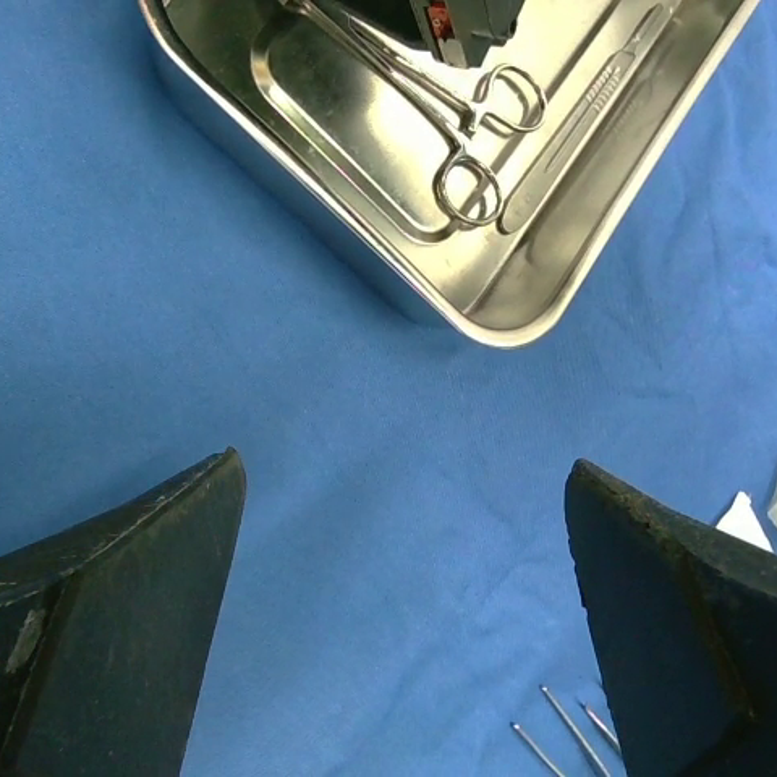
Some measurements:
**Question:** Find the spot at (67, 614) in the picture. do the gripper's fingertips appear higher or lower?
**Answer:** higher

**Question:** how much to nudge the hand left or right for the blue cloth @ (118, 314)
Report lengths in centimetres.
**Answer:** 8.5 centimetres left

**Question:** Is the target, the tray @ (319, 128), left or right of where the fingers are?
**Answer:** left

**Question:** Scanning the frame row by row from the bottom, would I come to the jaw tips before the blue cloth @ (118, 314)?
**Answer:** yes

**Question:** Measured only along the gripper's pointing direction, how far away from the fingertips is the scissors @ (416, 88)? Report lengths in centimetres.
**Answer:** 15.3 centimetres

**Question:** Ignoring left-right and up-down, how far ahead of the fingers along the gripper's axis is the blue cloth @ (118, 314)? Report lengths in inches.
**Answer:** 2.3 inches

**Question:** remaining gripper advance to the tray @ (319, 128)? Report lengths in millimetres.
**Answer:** 126 millimetres

